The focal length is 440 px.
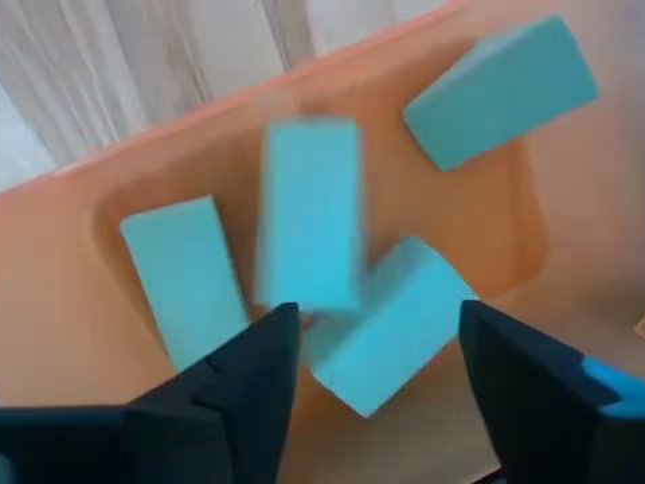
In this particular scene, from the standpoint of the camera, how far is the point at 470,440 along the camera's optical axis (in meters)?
0.15

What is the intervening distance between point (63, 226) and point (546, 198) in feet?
0.63

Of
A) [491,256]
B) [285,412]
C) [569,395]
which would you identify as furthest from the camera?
[491,256]

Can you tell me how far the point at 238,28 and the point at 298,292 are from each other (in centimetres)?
9.4

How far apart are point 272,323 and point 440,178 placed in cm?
11.1

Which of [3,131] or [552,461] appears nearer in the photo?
[552,461]

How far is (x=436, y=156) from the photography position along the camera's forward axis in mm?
166

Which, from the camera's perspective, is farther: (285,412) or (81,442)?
(285,412)

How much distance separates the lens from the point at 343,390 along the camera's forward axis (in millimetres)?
148

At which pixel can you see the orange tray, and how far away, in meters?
(26, 269), 0.159 meters

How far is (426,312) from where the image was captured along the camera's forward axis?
0.15 m

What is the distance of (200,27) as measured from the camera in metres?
0.15

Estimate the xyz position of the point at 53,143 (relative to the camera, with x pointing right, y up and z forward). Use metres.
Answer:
(-0.091, 0.033, 0.150)

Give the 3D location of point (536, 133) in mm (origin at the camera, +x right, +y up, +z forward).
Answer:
(89, 45, 177)

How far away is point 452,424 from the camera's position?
16.2cm

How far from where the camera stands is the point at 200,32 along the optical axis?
0.15m

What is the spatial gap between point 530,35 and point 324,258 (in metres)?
0.08

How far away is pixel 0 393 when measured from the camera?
16.9 centimetres
